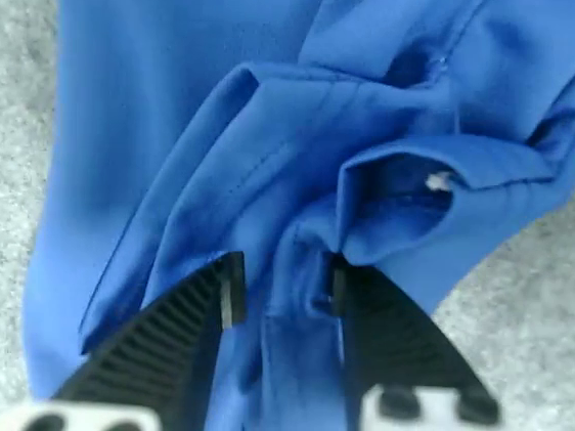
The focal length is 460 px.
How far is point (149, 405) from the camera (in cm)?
8.0
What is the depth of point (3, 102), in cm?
13.7
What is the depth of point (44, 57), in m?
0.13
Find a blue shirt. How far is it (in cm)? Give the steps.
Position in the image: (150, 93)
Edge pixels: (48, 185), (574, 185)
Size in pixels = 574 - 48 = 526 px
Actual size ≈ 14.1 cm
Depth = focal length · actual size / size in pixels = 460 · 14.1 / 526 = 12.3 cm
